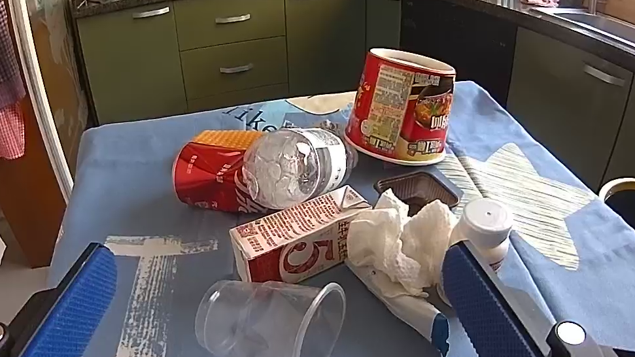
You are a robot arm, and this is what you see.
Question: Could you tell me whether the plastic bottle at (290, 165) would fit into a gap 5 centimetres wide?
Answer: no

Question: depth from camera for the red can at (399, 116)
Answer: 41.6 centimetres

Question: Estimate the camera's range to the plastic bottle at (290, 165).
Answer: 32.1 centimetres

